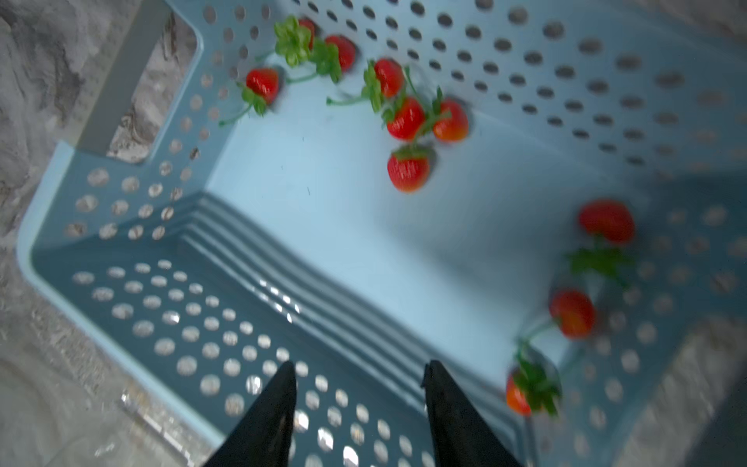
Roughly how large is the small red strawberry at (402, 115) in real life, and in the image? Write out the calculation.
Physical span ≈ 2.1 cm
Edge pixels: (394, 106), (417, 132)
Span in pixels = √((417 - 394)² + (132 - 106)²) = 35 px
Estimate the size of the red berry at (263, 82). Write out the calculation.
Physical span ≈ 2.1 cm
Edge pixels: (255, 93), (274, 70)
Span in pixels = √((274 - 255)² + (93 - 70)²) = 30 px
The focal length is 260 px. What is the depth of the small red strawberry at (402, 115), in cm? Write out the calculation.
Depth = focal length · physical span / span in pixels = 260 · 2.1 / 35 = 15.6 cm
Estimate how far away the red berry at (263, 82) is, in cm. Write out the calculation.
Depth = focal length · physical span / span in pixels = 260 · 2.1 / 30 = 18.2 cm
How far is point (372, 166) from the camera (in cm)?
18.5
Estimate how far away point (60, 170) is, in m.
0.13
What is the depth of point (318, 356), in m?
0.17
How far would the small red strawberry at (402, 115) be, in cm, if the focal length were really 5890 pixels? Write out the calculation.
Depth = focal length · physical span / span in pixels = 5890 · 2.1 / 35 = 353.4 cm
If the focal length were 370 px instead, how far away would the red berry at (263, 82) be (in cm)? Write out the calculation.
Depth = focal length · physical span / span in pixels = 370 · 2.1 / 30 = 25.9 cm
